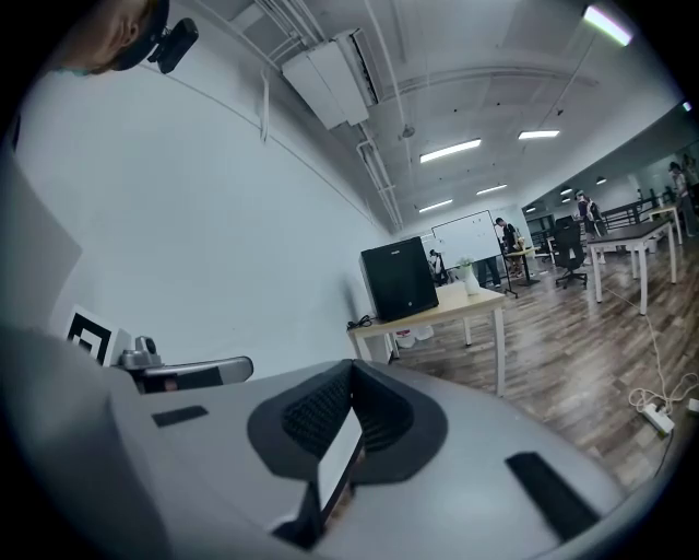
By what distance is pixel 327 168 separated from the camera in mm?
1730

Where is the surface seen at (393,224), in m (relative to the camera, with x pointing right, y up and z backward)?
(1.349, 1.777, -5.123)

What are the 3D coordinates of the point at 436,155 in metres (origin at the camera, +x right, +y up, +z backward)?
(1.525, 2.242, -2.388)

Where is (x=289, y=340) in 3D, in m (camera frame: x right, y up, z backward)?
(-0.271, -0.267, -0.670)

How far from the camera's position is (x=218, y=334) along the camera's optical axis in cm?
41.7

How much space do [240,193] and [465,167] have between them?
5.769 metres

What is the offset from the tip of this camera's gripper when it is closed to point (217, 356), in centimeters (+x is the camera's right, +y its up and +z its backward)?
(-39.9, -17.8, -28.4)

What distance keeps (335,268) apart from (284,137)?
1.159 metres

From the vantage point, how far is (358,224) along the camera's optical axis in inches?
91.28

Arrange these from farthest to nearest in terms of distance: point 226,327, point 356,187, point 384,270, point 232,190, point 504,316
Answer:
point 356,187 → point 504,316 → point 384,270 → point 232,190 → point 226,327

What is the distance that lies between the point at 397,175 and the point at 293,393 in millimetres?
5041

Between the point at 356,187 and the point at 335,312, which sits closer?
the point at 335,312

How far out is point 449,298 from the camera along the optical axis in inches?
46.91

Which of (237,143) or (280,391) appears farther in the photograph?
(237,143)

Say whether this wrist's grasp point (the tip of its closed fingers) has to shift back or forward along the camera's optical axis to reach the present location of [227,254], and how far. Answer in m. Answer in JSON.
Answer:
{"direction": "forward", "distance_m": 0.408}

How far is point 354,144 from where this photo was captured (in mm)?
2666

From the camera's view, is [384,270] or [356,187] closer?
[384,270]

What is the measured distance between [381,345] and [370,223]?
232.8 centimetres

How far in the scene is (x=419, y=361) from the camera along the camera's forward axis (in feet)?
5.758

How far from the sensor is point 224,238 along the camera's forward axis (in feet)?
1.677

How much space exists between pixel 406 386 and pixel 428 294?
1089mm

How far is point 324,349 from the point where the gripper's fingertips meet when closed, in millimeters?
845

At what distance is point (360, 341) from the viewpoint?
1138 mm

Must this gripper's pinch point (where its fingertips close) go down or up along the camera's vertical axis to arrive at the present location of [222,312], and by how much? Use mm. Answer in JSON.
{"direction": "down", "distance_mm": 53}

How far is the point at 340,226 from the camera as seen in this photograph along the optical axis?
1.620 meters

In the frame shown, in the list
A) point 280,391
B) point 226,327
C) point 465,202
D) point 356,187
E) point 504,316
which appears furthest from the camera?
point 465,202

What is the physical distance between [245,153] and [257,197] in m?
0.283
